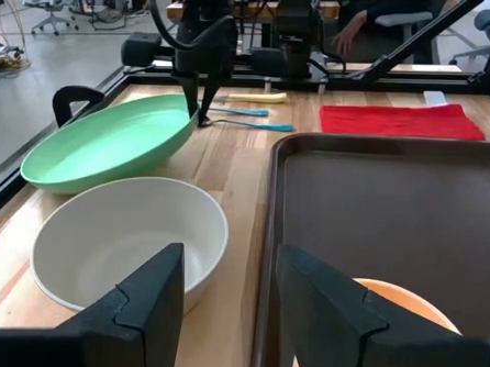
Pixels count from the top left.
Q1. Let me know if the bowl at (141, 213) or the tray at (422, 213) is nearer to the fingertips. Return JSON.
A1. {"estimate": "bowl"}

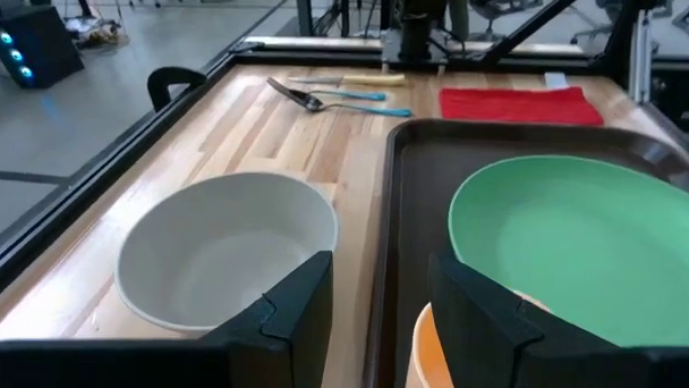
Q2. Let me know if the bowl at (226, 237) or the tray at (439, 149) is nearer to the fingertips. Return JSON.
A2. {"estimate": "bowl"}

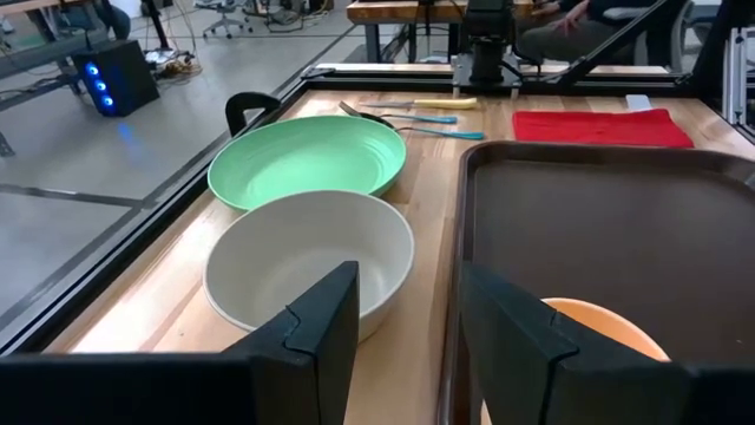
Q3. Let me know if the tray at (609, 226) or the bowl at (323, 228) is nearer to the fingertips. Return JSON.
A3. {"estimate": "bowl"}

